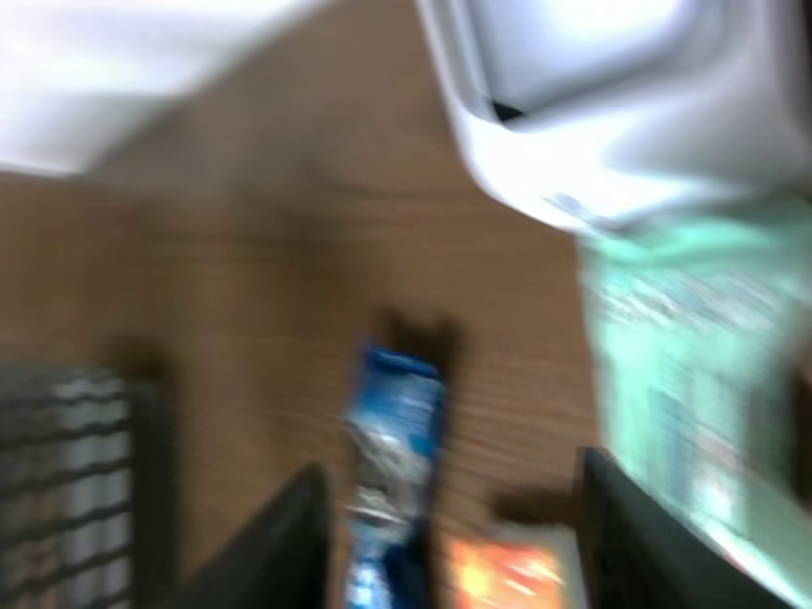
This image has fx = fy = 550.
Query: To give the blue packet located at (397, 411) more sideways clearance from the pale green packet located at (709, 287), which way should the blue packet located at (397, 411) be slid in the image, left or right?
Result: left
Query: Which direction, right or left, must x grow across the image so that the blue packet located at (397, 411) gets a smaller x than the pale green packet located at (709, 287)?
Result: right
